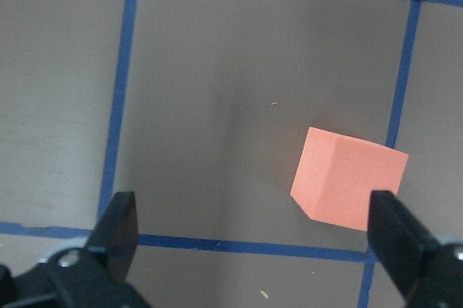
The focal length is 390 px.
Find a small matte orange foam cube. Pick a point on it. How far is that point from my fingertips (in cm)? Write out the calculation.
Where the fingertips would meet: at (251, 202), depth ≈ 15.9 cm
Small matte orange foam cube: at (342, 168), depth ≈ 28.3 cm
Forward = object depth - fingertip depth = 28.3 - 15.9 = 12.4 cm
Right of the fingertips ≈ 7.6 cm
Down from the fingertips ≈ 0.5 cm
Straight-line distance = √(forward² + right² + down²) = √(12.4² + 7.6² + 0.5²) = 14.6 cm
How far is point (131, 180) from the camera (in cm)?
32.7
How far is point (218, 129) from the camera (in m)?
0.33
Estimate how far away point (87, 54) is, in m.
0.32
